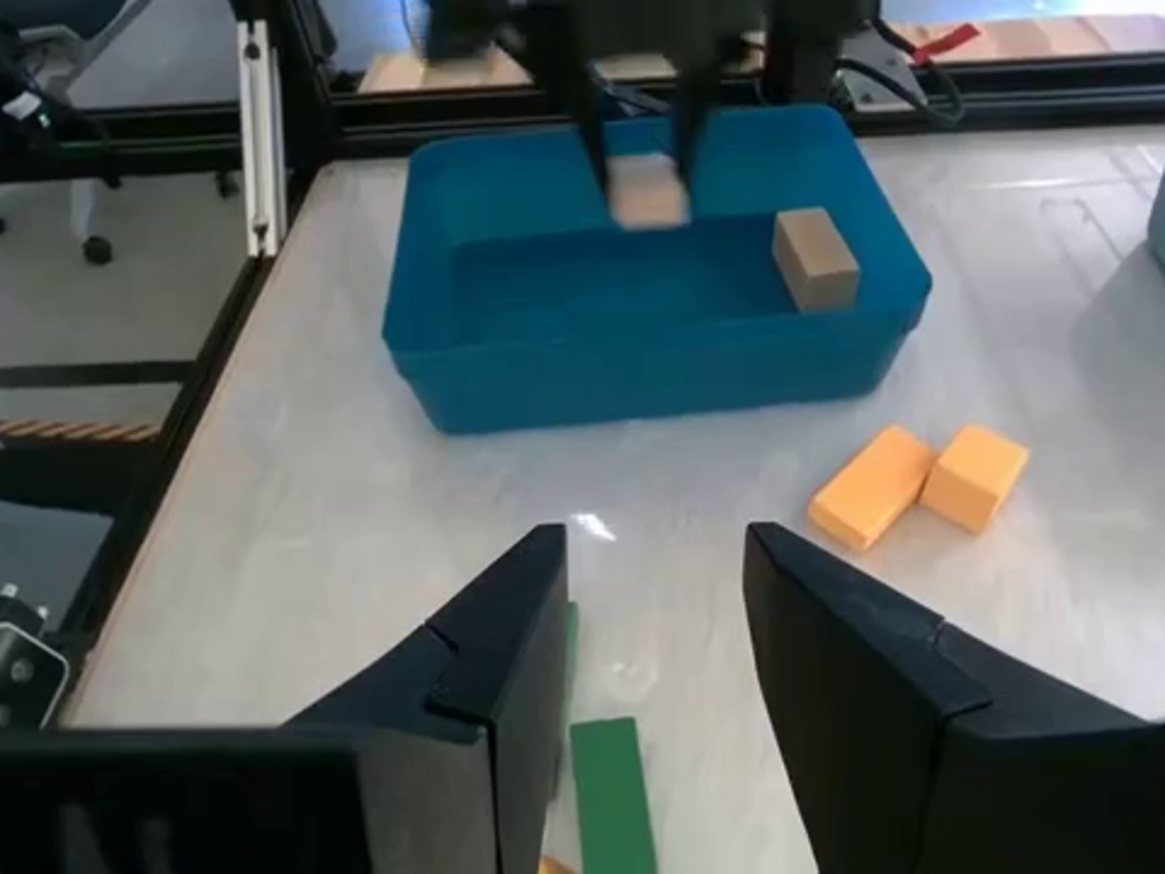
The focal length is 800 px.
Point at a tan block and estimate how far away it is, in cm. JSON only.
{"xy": [816, 265], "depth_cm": 42.5}
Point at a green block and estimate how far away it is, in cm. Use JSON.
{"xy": [607, 753], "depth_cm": 28.1}
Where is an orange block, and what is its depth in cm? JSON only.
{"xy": [872, 494], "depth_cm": 34.5}
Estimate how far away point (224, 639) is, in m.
0.338
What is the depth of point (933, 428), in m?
0.385
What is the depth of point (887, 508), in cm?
34.0
